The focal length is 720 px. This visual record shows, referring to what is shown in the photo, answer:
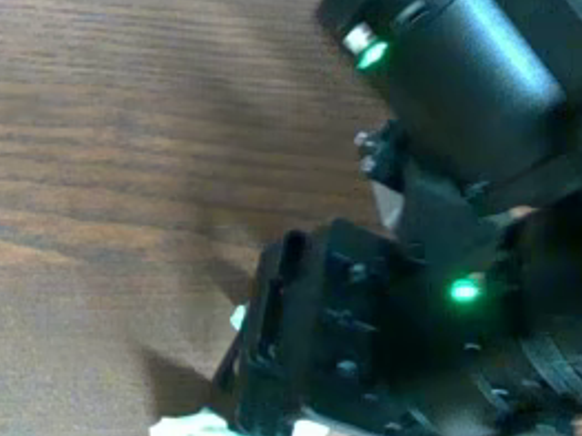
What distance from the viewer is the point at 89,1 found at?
38.9 centimetres

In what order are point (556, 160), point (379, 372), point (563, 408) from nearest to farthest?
point (556, 160), point (563, 408), point (379, 372)

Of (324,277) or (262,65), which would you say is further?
(262,65)

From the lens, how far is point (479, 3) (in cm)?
12.9

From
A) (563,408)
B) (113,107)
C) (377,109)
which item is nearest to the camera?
(563,408)

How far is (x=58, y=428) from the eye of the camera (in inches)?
12.46

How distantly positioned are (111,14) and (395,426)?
0.279 meters

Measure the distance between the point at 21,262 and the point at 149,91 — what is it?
0.353 ft

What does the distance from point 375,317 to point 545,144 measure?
9.2 centimetres

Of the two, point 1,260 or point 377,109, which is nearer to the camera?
point 1,260

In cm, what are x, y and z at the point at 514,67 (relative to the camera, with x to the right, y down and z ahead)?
(4.1, -2.7, 13.1)

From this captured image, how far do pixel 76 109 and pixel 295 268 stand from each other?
190 millimetres

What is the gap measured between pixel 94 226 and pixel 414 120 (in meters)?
0.234

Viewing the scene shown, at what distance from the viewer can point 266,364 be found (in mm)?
215

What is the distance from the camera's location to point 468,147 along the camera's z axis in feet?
0.473

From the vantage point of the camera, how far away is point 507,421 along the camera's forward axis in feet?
0.595

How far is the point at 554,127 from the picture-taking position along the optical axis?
13.3cm

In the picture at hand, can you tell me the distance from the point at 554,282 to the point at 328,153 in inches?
9.21

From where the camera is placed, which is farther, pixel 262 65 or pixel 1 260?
pixel 262 65

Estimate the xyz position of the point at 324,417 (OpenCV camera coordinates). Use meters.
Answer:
(0.009, 0.055, 0.194)

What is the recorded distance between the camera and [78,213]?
1.150 ft

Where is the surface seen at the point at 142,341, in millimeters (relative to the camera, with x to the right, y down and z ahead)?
(-69, 58, 335)

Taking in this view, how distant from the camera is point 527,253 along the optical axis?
168mm
